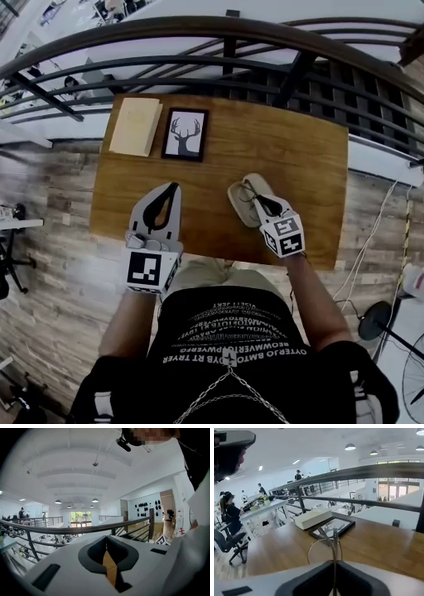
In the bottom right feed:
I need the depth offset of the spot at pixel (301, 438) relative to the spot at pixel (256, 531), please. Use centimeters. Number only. 203.6
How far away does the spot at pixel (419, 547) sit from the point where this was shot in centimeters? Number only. 19.1
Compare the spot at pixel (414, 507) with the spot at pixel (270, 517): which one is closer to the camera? spot at pixel (414, 507)
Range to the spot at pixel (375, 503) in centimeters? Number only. 52.8
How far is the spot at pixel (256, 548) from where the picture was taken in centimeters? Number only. 46.2
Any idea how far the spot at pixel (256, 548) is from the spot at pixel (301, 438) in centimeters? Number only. 496.1
